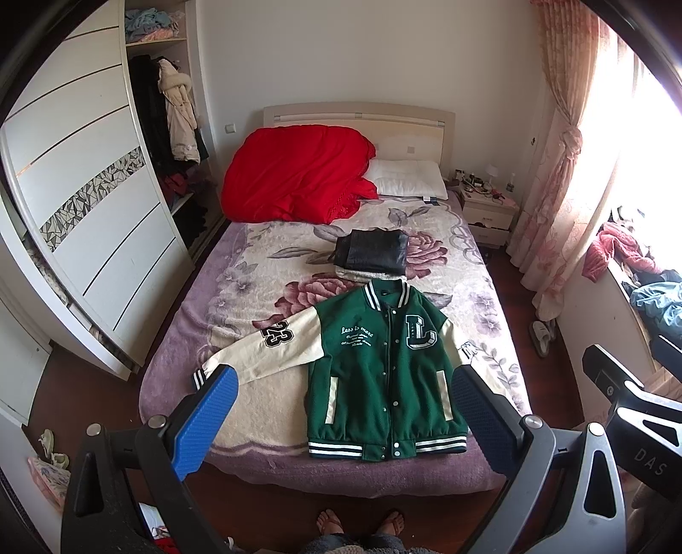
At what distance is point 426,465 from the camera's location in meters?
0.658

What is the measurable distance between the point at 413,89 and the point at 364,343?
6.290ft

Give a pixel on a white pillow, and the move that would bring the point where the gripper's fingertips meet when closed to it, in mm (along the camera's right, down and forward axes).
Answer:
(407,179), offset (394, -745, 1407)

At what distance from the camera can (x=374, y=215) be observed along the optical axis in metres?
1.402

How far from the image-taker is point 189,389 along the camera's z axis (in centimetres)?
72.8

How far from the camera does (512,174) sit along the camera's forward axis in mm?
1889

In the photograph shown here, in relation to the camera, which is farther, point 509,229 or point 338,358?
point 509,229

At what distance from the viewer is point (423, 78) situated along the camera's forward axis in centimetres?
144.7

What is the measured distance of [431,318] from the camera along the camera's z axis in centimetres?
93.0

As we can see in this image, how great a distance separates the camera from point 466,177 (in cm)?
197.5

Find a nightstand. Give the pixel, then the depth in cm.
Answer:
[490,213], 191.4 cm

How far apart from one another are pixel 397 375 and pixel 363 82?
78.68 inches

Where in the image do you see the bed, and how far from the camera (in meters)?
(239, 272), 1.101 meters

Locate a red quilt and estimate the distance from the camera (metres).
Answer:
(293, 179), 1.346 metres

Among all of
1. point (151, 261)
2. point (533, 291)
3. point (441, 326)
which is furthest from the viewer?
point (533, 291)

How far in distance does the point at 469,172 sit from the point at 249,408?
7.827 ft

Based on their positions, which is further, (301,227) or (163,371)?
(301,227)

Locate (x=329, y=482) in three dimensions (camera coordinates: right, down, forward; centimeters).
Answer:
(-4.6, 55.1, 60.5)

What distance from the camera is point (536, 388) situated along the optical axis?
1281 mm

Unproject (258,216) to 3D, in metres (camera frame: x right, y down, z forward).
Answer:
(-0.478, -0.409, 1.353)

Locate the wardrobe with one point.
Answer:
[98, 221]

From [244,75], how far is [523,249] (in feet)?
8.959
